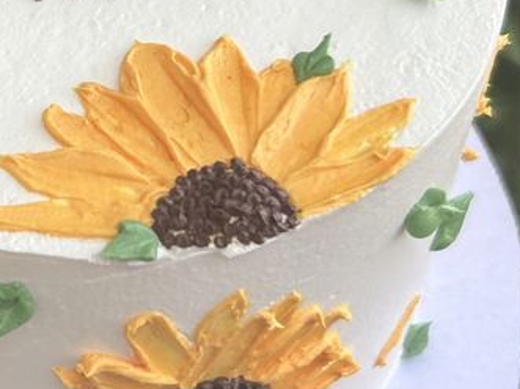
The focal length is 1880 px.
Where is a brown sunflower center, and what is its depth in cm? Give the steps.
Position in the image: (222, 209)
Opposite edges: (150, 214), (294, 203)
Size in pixels = √((294 − 150)² + (214 − 203)²) = 144 px
Actual size ≈ 2.5 cm
Depth = focal length × actual size ÷ size in pixels = 1880 × 2.5 ÷ 144 = 32.6 cm
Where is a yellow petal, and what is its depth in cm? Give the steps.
Position in the image: (175, 102)
Opposite edges: (135, 43), (216, 160)
Size in pixels = √((216 − 135)² + (160 − 43)²) = 142 px
Actual size ≈ 2.6 cm
Depth = focal length × actual size ÷ size in pixels = 1880 × 2.6 ÷ 142 = 34.4 cm
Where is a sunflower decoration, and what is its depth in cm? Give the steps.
Position in the image: (201, 151)
Opposite edges: (0, 167), (402, 126)
Size in pixels = √((402 − 0)² + (167 − 126)²) = 404 px
Actual size ≈ 7.2 cm
Depth = focal length × actual size ÷ size in pixels = 1880 × 7.2 ÷ 404 = 33.5 cm
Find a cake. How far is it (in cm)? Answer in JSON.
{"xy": [93, 90], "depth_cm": 34.2}
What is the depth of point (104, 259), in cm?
32.1
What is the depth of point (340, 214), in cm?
33.1
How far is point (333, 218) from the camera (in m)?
0.331
